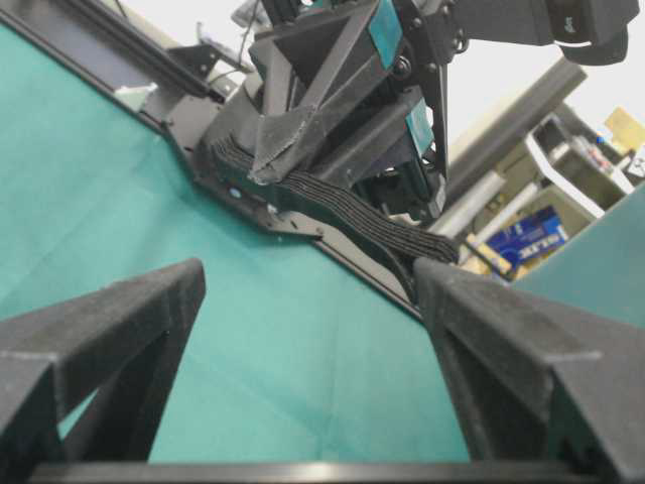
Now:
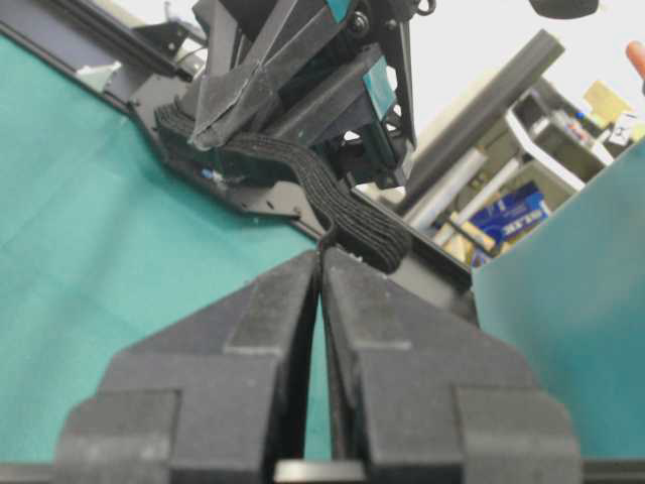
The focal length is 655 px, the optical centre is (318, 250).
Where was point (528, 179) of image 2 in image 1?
[546, 204]
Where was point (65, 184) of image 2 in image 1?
[102, 199]
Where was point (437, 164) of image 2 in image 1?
[456, 186]
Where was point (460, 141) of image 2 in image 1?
[478, 164]
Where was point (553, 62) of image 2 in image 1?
[576, 87]
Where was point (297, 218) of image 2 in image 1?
[319, 238]
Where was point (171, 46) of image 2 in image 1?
[204, 68]
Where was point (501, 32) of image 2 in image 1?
[523, 57]
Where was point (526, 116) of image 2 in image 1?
[546, 140]
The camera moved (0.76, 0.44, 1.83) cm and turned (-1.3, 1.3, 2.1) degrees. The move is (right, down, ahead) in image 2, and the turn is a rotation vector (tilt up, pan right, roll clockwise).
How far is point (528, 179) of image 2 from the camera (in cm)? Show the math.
Match in image 1: (546, 204)
Lens distortion: small
Without the rotation = (546, 204) rotated by (1.3, -1.3, -2.1) degrees = (528, 181)
Shift in y = 181 - 179 = 2 px, too small to triangulate
Depth ~ 271.3 cm
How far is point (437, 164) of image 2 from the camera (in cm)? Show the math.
Match in image 1: (456, 186)
Lens distortion: small
Without the rotation = (456, 186) rotated by (1.3, -1.3, -2.1) degrees = (438, 167)
Shift in y = 167 - 164 = 3 px, too small to triangulate
Depth ~ 301.0 cm
